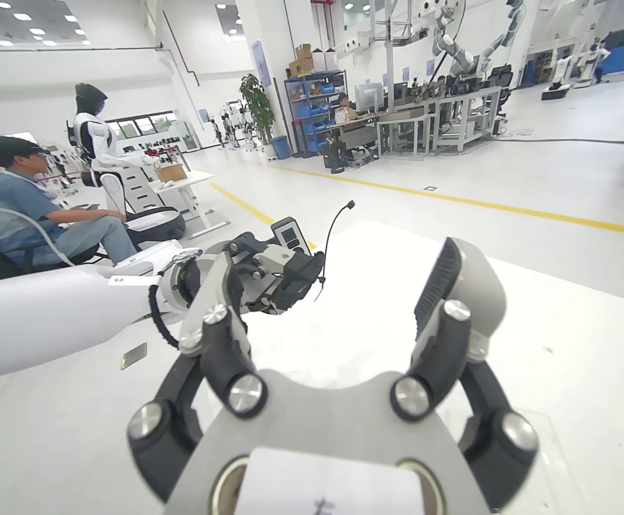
From the viewpoint of this photo, point (473, 75) is 3.22 m away.
The distance between the lens and point (343, 59) is 4.90 m.
Point (343, 59) and point (318, 162) are 2.51 m apart.
